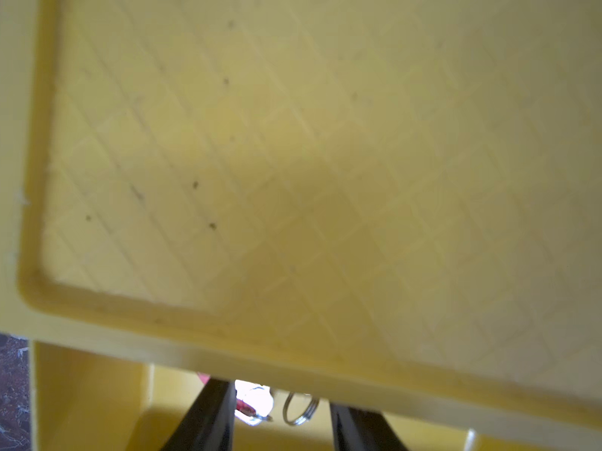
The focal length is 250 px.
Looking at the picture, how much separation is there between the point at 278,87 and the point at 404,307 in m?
0.052

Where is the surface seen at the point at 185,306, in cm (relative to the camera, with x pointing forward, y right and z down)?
(5.6, -2.6, 1.7)

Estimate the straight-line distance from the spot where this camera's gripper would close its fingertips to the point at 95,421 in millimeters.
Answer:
82

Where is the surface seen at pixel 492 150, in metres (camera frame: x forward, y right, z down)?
(0.057, 0.040, -0.015)

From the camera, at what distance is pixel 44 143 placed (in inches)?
2.04

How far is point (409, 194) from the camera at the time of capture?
0.057 m

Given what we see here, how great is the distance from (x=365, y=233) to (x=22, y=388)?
1.504 feet

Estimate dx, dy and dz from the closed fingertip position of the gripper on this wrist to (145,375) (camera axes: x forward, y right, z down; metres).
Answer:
(0.034, -0.076, 0.024)

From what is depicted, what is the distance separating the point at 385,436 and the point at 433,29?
8.5 centimetres

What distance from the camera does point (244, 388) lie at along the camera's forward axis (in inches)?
5.04

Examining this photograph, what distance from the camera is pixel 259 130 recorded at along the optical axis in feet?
0.179

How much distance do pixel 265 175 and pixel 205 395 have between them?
6.3 cm

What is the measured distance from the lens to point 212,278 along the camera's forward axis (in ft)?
0.183

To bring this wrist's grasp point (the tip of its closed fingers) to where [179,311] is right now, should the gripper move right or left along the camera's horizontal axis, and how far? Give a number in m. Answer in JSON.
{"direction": "left", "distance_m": 0.021}

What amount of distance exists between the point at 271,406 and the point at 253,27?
0.149m

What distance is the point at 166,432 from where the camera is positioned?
0.135 meters

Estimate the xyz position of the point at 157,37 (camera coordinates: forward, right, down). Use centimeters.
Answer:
(5.2, -3.1, -3.7)

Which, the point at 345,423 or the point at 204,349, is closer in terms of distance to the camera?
the point at 204,349

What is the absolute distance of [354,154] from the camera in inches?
2.20

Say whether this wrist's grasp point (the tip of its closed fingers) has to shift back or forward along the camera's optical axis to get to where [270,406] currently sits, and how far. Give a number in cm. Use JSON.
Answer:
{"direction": "forward", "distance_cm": 3.7}

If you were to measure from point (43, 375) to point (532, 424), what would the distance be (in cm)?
12.9

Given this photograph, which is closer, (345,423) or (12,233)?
(12,233)

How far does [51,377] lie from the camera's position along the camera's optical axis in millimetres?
74

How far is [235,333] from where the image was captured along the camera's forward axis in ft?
0.185
